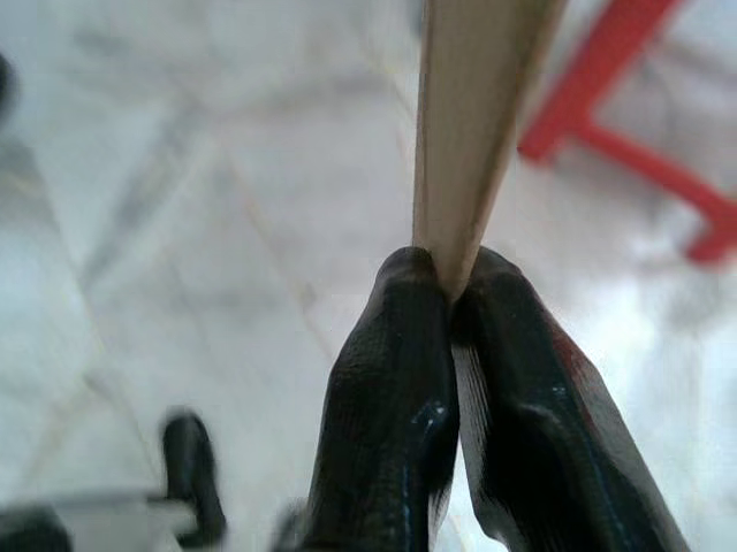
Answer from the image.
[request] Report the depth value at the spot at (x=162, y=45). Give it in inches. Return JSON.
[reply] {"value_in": 34.1}
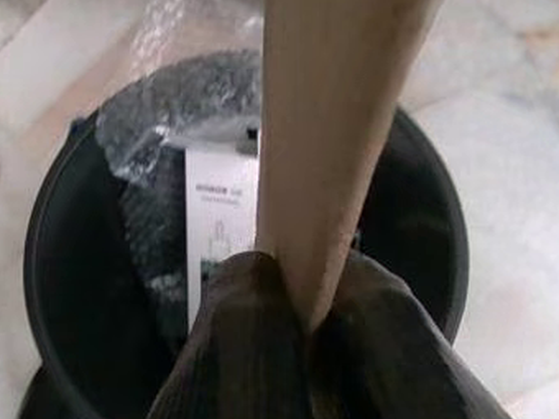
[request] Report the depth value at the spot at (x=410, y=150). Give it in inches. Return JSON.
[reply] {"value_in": 18.8}
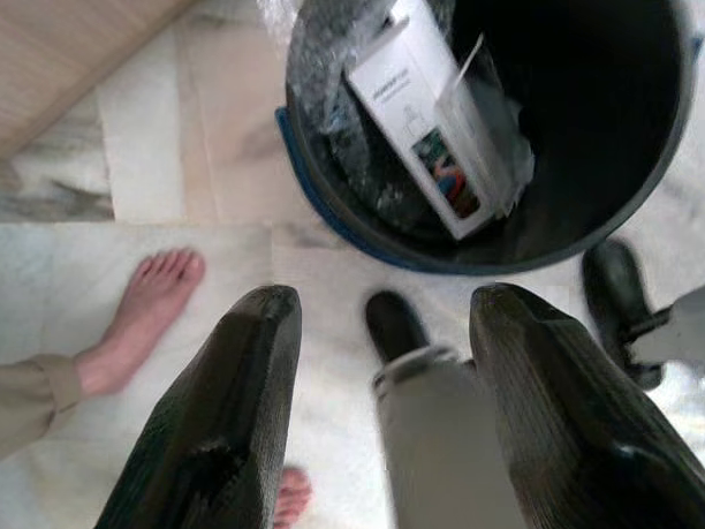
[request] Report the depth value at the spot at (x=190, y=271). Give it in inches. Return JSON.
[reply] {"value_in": 26.1}
